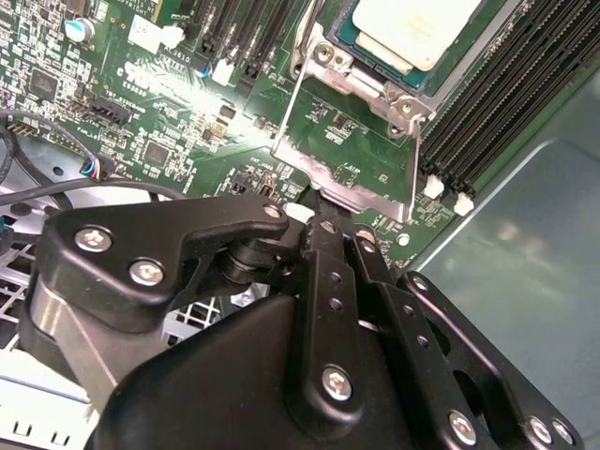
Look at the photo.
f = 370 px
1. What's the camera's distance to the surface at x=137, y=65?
About 17 cm.
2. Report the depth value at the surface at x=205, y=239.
I'd estimate 9 cm.
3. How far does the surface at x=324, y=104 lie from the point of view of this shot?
Looks like 18 cm.
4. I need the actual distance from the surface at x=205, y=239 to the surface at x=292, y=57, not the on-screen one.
I get 11 cm.
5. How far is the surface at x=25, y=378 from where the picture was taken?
About 17 cm.
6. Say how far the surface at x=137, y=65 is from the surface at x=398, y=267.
Roughly 18 cm in a straight line.
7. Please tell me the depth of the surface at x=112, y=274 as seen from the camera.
6 cm, roughly.
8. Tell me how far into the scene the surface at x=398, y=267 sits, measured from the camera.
Looks like 24 cm.
